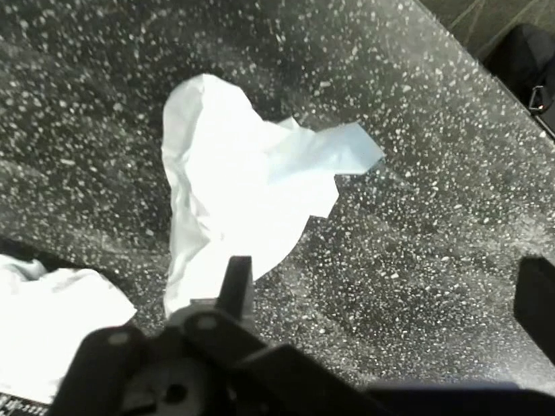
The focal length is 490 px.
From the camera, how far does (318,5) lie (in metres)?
0.23

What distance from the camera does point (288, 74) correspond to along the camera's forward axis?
9.73 inches

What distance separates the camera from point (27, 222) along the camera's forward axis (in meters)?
0.29

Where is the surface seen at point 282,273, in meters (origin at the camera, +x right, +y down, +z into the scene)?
(0.003, 0.045, 0.339)

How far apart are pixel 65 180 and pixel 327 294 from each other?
0.19 m

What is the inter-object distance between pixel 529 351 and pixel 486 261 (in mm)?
149

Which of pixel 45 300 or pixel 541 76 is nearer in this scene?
pixel 45 300

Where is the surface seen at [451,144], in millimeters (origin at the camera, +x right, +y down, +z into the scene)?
(101, -37, 285)

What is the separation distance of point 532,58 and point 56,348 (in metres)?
1.08

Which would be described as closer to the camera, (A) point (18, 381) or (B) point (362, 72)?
(B) point (362, 72)

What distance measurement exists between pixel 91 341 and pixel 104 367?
0.01 meters

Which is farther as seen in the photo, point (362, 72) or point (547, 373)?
point (547, 373)

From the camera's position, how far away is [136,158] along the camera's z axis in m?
0.27

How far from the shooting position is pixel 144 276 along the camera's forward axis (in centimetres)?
32.6

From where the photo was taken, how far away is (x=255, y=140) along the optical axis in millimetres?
236

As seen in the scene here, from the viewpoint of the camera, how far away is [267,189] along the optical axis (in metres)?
0.24

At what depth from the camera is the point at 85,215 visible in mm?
289

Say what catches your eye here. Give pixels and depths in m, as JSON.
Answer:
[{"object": "papers", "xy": [237, 191], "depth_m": 0.231}]
